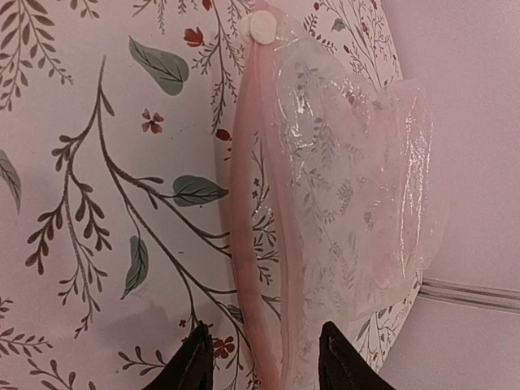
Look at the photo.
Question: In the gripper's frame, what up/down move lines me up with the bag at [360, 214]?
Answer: It's 1.4 in down.

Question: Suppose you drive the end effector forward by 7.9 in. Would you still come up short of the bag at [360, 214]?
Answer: Nope.

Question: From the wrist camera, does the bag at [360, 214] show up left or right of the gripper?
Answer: It's right for the bag at [360, 214].

